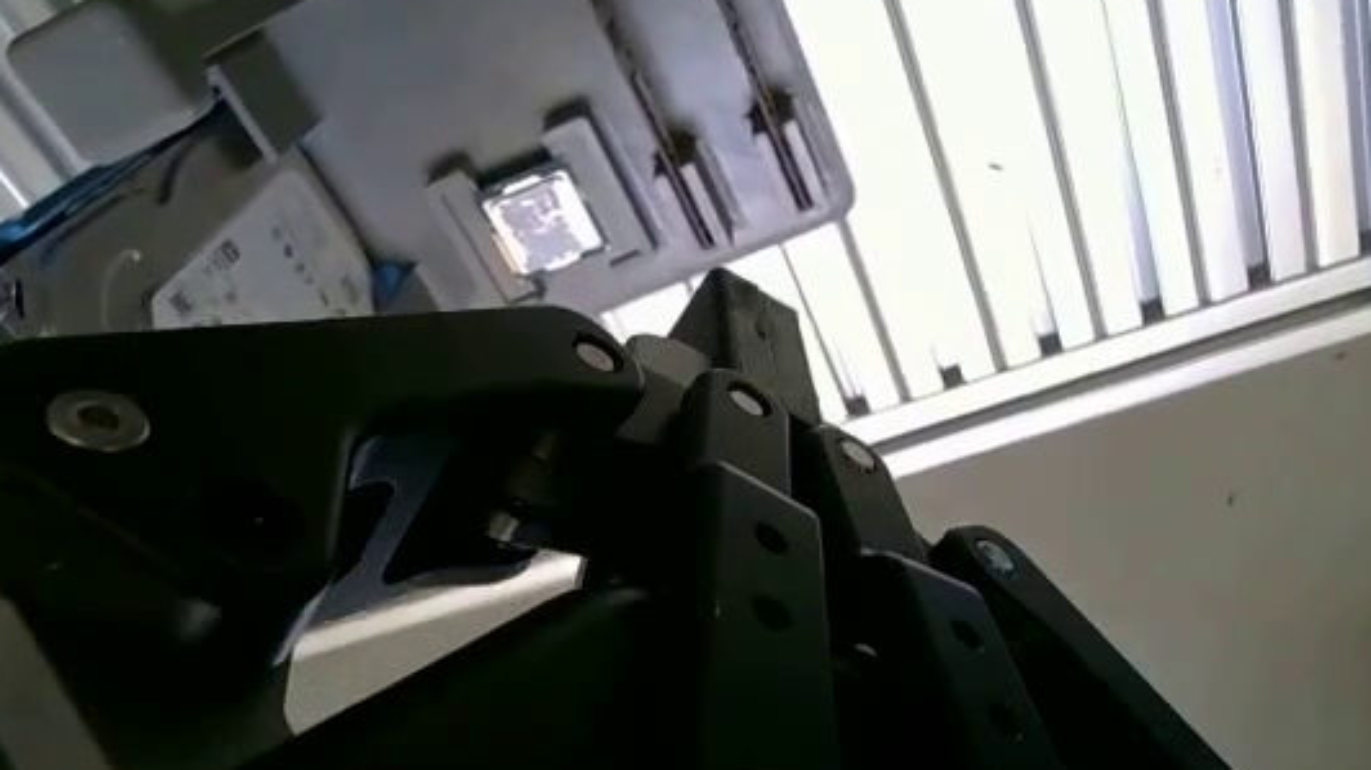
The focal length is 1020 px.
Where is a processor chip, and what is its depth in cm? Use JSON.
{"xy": [545, 225], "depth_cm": 35.6}
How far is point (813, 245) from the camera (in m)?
0.379
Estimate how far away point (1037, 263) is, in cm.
38.2
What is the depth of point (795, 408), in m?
0.131
